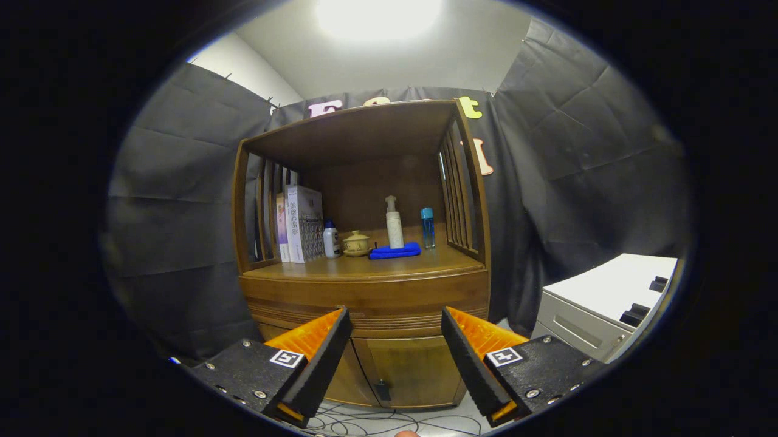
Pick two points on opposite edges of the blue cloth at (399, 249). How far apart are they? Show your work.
Actual size ≈ 13.2 cm
Opposite edges: (369, 254), (420, 247)
Apparent size = √((420 − 369)² + (254 − 247)²) = 51 px
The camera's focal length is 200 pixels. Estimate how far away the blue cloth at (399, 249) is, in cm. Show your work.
Depth = focal length × actual size / apparent size = 200 × 13.2 / 51 = 51.8 cm
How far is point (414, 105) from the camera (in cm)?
33.6
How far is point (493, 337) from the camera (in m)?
0.09
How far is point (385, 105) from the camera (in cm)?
33.7
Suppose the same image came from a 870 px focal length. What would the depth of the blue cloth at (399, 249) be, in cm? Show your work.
Depth = focal length × actual size / apparent size = 870 × 13.2 / 51 = 225.2 cm
